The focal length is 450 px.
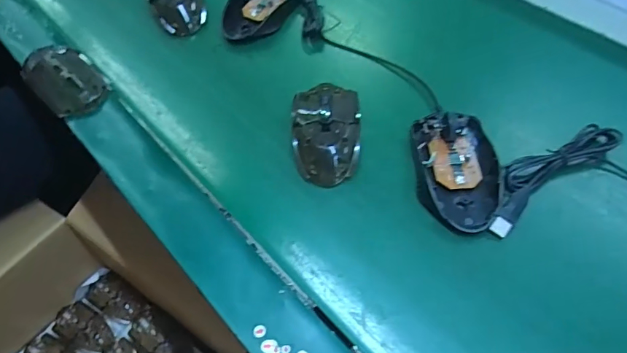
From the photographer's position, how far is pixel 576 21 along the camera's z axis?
18.62 inches

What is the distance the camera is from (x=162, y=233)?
14.30 inches

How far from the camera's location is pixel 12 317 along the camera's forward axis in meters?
0.71

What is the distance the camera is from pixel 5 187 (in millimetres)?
742

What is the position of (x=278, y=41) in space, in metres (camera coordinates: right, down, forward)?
(-0.039, -0.149, 0.498)

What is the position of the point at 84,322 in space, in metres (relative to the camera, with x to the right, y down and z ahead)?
(-0.369, 0.235, 0.731)

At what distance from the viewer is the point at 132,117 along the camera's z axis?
1.455 feet

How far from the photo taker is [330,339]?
0.31 metres

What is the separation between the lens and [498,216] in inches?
13.47

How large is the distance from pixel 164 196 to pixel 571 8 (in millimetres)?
460

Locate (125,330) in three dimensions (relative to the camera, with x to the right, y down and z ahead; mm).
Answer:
(-306, 249, 736)

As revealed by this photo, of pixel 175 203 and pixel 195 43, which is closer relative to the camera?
pixel 175 203

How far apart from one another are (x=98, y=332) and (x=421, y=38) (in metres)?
0.66

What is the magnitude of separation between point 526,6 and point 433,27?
0.10 m

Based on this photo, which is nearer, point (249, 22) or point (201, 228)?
point (201, 228)

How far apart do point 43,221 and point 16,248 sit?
0.05 m

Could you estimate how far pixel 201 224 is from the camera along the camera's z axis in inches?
14.53

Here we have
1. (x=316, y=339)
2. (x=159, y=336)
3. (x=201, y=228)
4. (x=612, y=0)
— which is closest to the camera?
(x=316, y=339)

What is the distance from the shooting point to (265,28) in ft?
1.61

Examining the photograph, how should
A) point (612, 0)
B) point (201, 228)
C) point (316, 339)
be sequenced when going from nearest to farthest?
point (316, 339)
point (201, 228)
point (612, 0)

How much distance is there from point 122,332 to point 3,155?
1.120 feet

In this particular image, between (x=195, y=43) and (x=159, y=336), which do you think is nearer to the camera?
(x=195, y=43)

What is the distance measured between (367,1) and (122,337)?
0.63 meters
